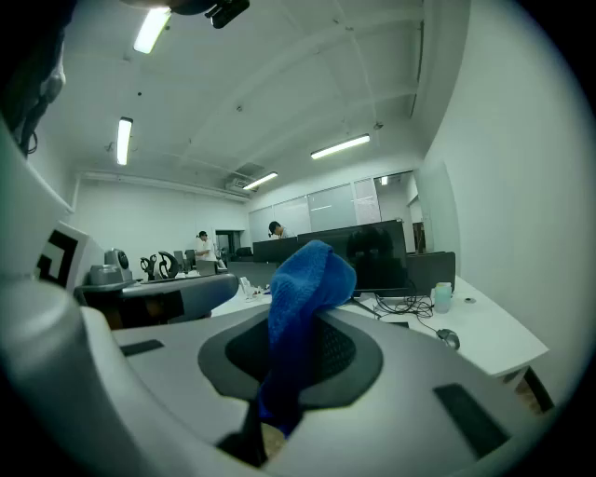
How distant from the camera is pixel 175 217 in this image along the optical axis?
3092 millimetres

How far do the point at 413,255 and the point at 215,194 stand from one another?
4679 millimetres

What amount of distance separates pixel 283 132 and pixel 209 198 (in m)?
2.93

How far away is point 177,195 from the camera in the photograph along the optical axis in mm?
3140

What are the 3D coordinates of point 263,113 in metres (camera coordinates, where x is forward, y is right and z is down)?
(2.095, -0.629, -2.280)

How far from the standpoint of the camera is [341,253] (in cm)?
77.1

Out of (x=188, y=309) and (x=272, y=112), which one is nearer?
(x=188, y=309)

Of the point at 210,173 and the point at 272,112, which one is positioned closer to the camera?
the point at 272,112

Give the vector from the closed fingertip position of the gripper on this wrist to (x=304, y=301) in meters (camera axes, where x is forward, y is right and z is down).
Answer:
(-0.019, 0.012, -0.010)

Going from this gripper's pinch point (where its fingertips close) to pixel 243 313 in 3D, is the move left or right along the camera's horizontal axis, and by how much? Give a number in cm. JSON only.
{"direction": "left", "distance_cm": 3.0}

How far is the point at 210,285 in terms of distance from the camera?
0.12m

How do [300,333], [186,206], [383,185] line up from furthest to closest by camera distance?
[186,206] → [383,185] → [300,333]

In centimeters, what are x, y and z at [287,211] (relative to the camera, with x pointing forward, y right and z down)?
(398.9, -27.7, -71.2)

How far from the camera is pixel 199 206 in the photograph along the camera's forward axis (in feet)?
11.99

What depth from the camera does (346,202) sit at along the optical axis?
3.10 m

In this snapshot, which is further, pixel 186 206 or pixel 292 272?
pixel 186 206

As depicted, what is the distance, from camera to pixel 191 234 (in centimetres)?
341.4

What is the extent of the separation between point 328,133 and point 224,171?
3.09 meters

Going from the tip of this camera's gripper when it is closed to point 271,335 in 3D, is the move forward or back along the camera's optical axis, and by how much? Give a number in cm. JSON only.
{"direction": "back", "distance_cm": 2.3}

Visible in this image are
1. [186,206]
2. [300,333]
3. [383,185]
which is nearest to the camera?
[300,333]

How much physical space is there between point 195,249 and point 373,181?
4.87m

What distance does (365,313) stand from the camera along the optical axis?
64.2 centimetres

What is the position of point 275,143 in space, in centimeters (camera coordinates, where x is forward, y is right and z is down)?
(295.1, -51.1, -215.8)

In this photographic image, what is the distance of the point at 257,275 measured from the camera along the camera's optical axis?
1.30 m

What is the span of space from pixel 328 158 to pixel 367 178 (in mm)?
1108

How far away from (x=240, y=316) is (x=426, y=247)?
143.00 inches

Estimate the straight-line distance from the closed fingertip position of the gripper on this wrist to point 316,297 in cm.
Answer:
2.4
